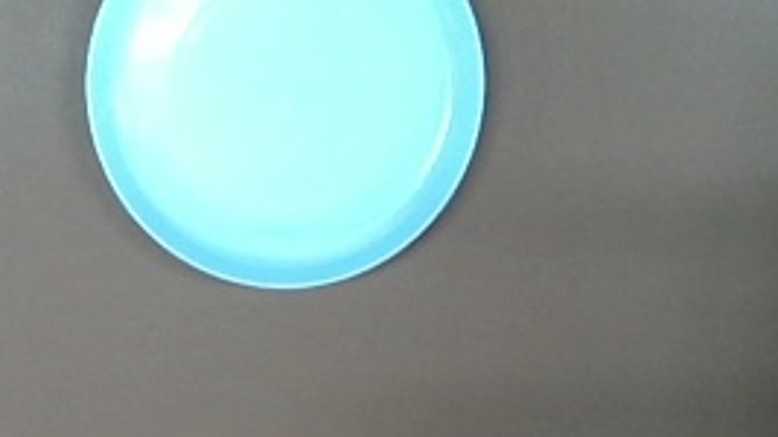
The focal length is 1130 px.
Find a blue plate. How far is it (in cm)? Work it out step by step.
Pixel: (289, 83)
Edges: (85, 84), (485, 84)
Size in pixels = 485 - 85 = 400 px
Actual size: about 18.8 cm
Distance from the camera = focal length * actual size / size in pixels = 1130 * 18.8 / 400 = 53.1 cm
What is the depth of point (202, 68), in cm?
53.5
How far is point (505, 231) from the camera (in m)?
0.558
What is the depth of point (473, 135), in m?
0.535
